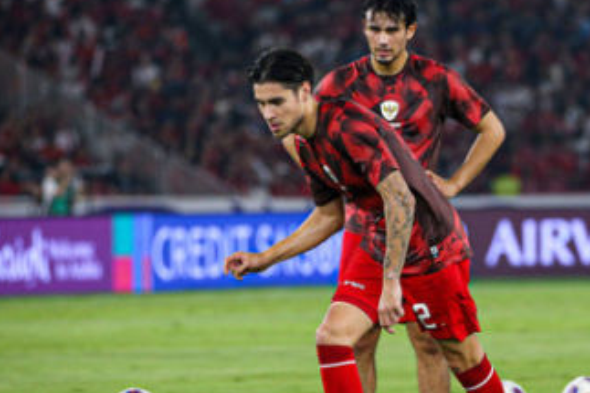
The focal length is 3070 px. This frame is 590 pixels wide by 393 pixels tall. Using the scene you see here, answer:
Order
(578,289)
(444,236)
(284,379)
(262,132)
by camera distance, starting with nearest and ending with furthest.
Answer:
(444,236)
(284,379)
(578,289)
(262,132)

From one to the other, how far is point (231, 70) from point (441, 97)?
2044 inches

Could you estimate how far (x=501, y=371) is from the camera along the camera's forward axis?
29.1 meters

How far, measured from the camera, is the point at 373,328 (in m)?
17.1

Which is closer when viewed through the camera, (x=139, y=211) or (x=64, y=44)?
(x=139, y=211)

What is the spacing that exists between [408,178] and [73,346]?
2108 cm

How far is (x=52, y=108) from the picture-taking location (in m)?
62.9

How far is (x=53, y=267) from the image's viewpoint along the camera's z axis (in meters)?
53.7

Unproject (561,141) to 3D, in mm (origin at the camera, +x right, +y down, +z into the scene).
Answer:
(5909, -1216, 68006)

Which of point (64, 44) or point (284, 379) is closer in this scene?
point (284, 379)

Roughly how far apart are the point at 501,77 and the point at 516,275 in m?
12.3

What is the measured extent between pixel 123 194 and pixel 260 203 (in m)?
4.02

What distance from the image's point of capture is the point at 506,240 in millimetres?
58372

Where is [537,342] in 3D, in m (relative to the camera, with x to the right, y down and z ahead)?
(2.76, 1.66, 34.89)

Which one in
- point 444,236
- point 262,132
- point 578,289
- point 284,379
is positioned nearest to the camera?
point 444,236

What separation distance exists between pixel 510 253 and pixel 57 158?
379 inches

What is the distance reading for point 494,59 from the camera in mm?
70882

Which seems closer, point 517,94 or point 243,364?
point 243,364

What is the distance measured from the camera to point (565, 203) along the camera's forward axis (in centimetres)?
5832

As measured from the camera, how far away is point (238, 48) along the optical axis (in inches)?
2797

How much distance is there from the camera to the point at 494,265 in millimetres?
58591

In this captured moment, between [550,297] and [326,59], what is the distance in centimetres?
2105

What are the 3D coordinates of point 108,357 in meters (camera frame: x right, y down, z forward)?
(-2.01, 1.74, 33.27)
